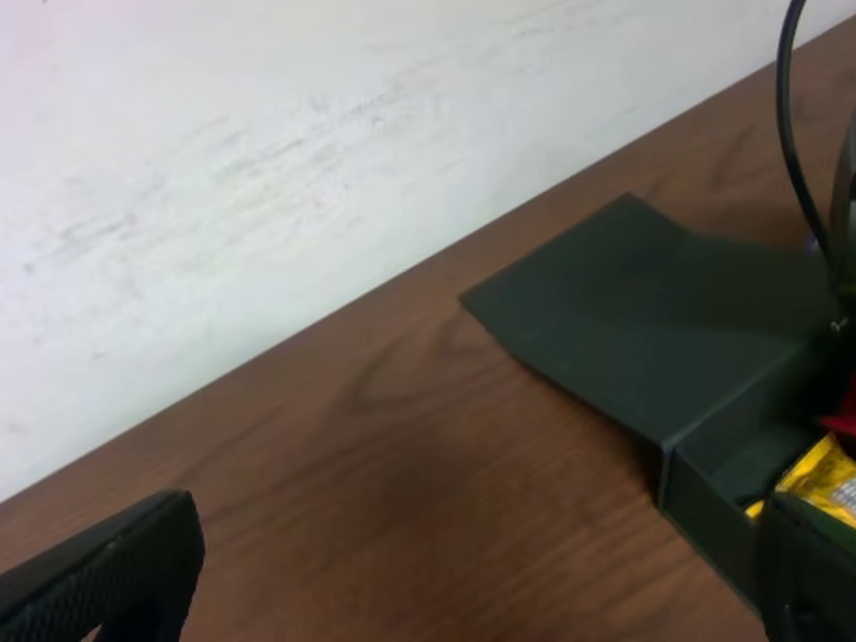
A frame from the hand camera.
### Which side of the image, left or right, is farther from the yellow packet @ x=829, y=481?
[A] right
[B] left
B

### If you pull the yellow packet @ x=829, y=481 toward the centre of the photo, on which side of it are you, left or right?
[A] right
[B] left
B

